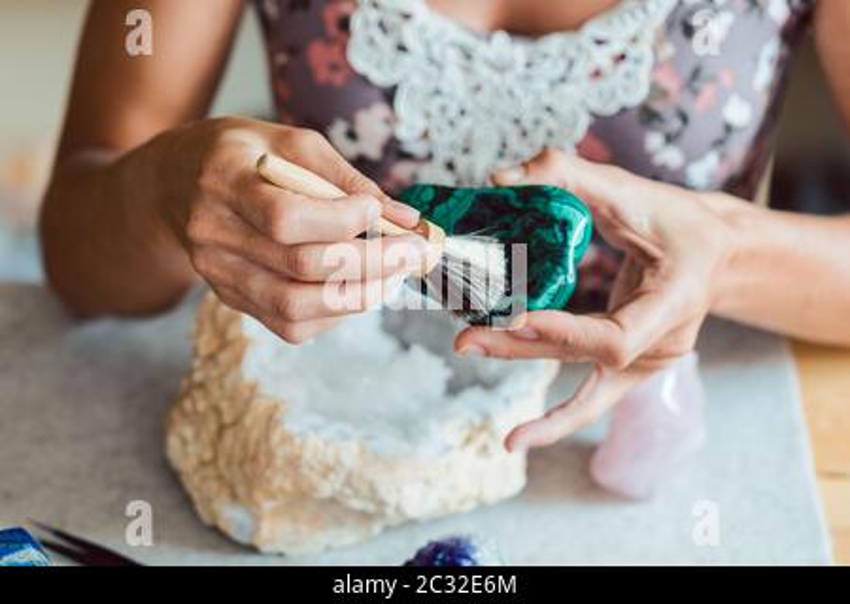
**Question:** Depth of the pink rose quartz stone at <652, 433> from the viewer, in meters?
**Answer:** 1.023

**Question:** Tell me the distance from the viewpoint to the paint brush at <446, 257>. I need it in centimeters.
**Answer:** 88.1

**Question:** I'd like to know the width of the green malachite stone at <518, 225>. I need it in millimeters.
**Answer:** 54

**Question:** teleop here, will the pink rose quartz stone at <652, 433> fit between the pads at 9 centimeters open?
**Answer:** Yes

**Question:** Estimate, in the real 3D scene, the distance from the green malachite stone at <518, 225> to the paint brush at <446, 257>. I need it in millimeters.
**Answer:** 37

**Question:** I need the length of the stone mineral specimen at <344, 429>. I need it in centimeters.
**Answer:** 18.8

